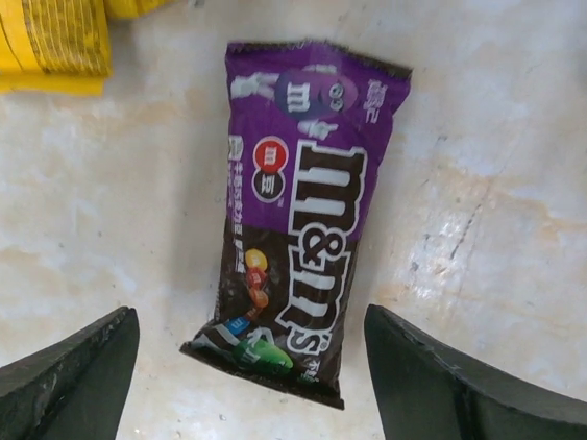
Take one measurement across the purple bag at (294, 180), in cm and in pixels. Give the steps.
True size: about 11.4 cm
Endpoints: (253, 380), (324, 42)
Size in pixels = sqrt((324 - 253)^2 + (380 - 42)^2) = 345 px
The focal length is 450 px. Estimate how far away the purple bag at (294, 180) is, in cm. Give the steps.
Distance = focal length * true size / size in pixels = 450 * 11.4 / 345 = 14.9 cm
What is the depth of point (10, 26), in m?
0.14
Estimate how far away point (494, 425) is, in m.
0.07
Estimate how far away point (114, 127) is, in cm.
17.1
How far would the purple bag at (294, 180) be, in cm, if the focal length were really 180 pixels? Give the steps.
Distance = focal length * true size / size in pixels = 180 * 11.4 / 345 = 5.9 cm
